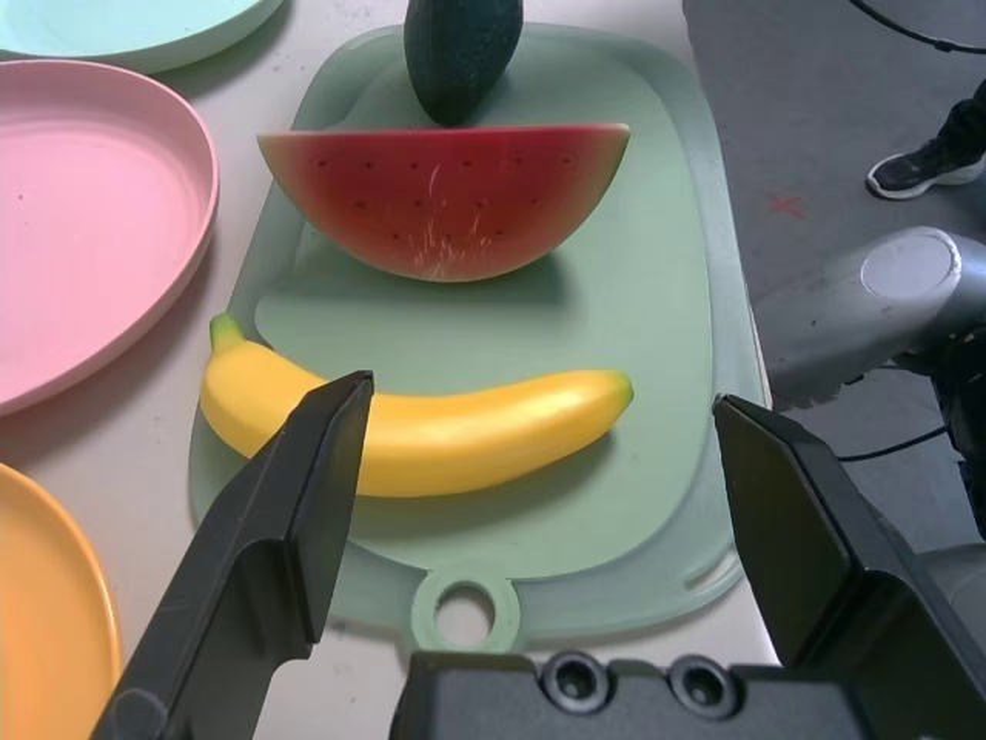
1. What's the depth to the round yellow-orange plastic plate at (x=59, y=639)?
17.4 centimetres
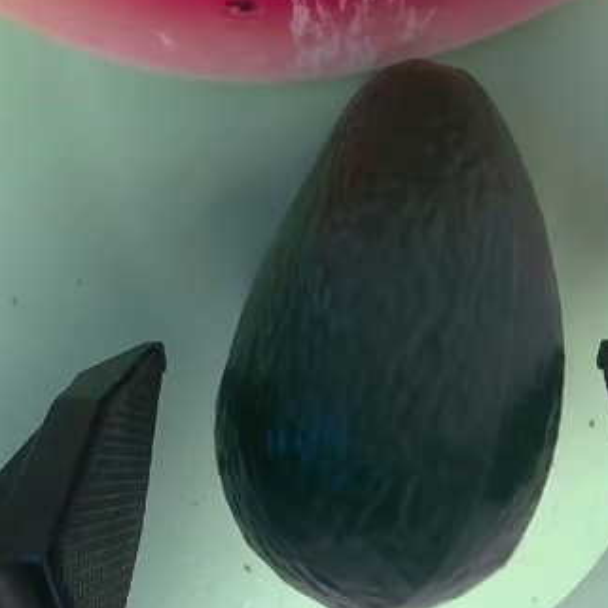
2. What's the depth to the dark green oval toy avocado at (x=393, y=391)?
9.8 centimetres
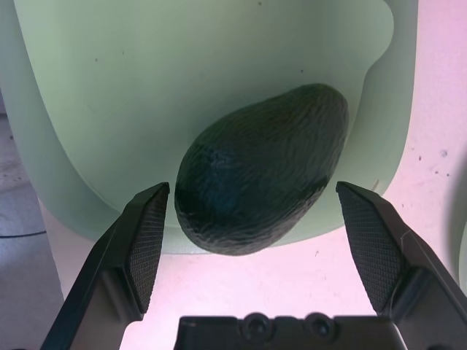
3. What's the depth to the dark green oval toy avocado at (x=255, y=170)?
10.4 centimetres
